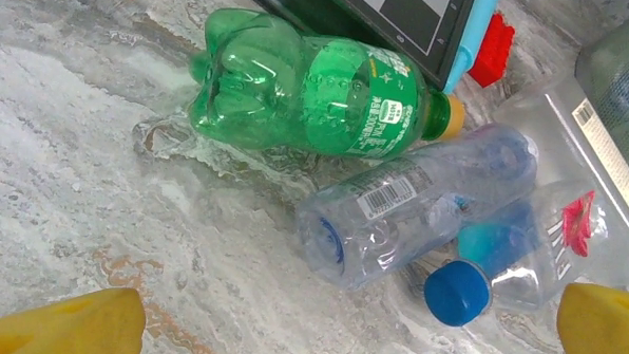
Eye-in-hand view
Relative to where the gripper currently aims, the green bottle seen at [317, 95] lies 1.4 centimeters left and 1.6 centimeters up.
The approach depth from the fingertips to the green bottle seen at [317, 95] is about 10.8 centimeters.
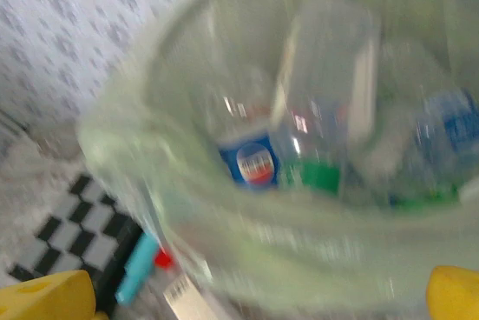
Relative to where the gripper currently aims, the bin seen at [127, 156] lies 5.9 centimeters left and 0.7 centimeters up.
The approach depth from the fingertips to the bin seen at [127, 156] is about 6.8 centimeters.
